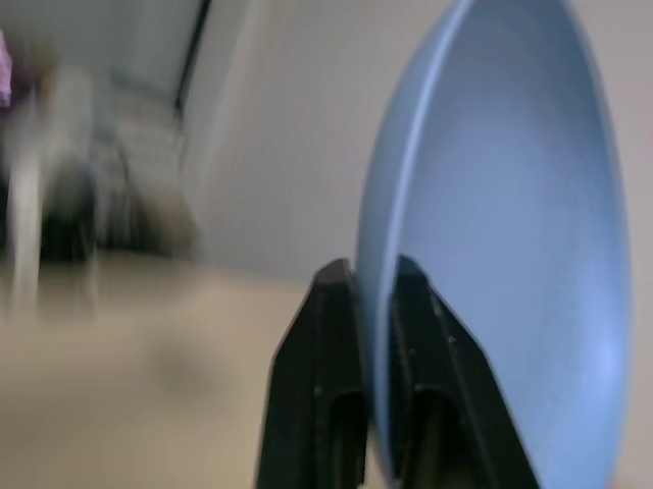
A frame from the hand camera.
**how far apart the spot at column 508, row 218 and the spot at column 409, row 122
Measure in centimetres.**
10.0 centimetres

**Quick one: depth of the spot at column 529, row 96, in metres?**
0.151 metres

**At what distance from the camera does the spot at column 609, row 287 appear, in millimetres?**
196 millimetres

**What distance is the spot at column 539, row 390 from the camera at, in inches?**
6.5 inches

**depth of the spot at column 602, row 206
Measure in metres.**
0.195 metres

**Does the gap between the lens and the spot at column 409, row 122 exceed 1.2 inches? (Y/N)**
Y

